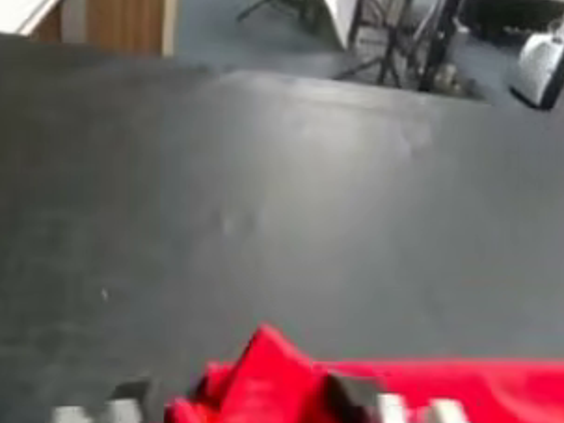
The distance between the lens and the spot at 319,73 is 2.77 meters.
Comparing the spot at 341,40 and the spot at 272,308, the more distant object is the spot at 341,40.
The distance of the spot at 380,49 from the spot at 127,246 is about 3.04 meters.
